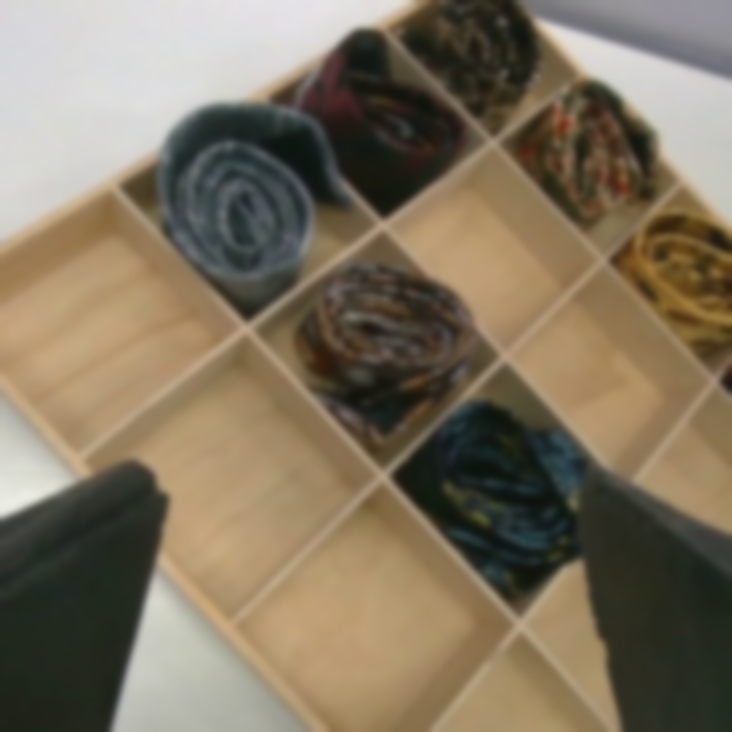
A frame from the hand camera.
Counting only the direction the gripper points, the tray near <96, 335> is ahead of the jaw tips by 194 millimetres.
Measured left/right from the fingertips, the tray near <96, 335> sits 162 millimetres left.
